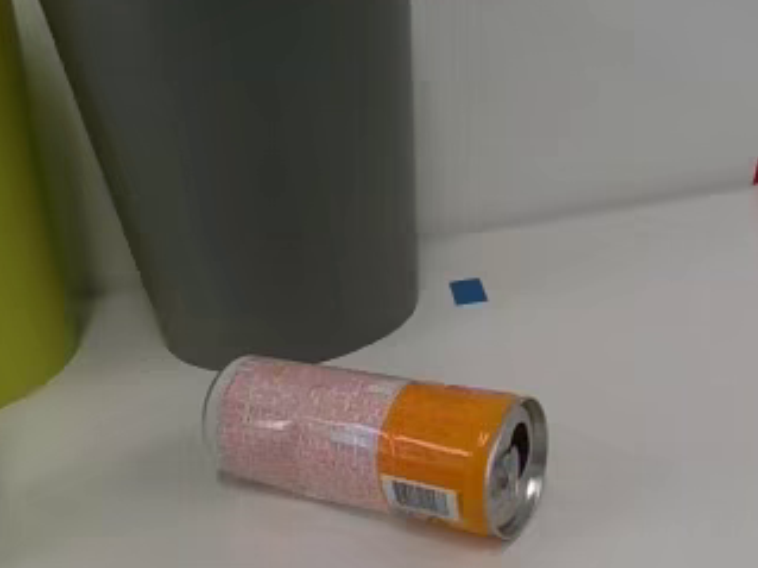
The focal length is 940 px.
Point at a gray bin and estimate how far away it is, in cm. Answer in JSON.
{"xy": [255, 117], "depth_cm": 43.7}
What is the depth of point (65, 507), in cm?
41.9
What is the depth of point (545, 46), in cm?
59.4
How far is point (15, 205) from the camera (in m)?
0.504
